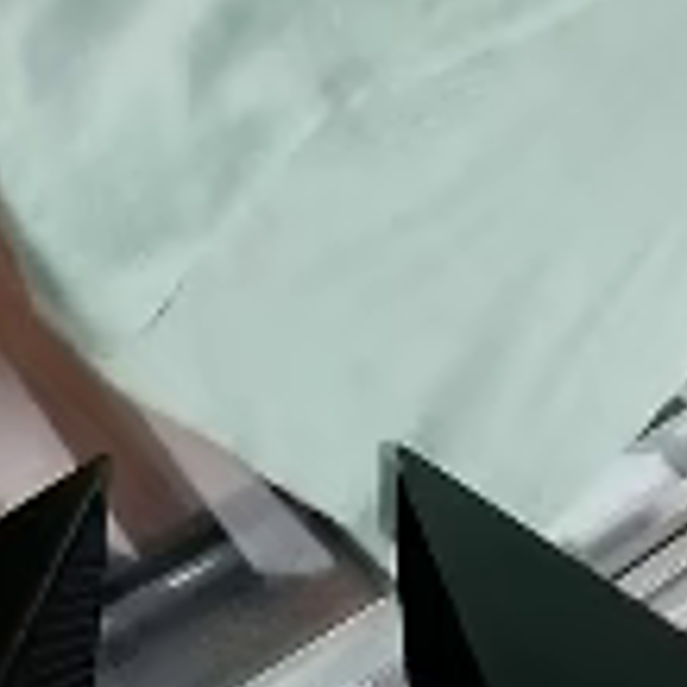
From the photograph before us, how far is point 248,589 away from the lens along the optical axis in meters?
0.312

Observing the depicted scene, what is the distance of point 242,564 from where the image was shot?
0.304 m

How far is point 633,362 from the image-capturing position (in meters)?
0.383

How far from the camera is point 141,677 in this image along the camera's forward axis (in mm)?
307

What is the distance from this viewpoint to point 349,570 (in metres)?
0.338

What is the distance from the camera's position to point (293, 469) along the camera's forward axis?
30.1 cm

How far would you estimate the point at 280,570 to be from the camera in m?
0.316

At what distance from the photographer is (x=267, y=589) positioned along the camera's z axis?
1.042 ft
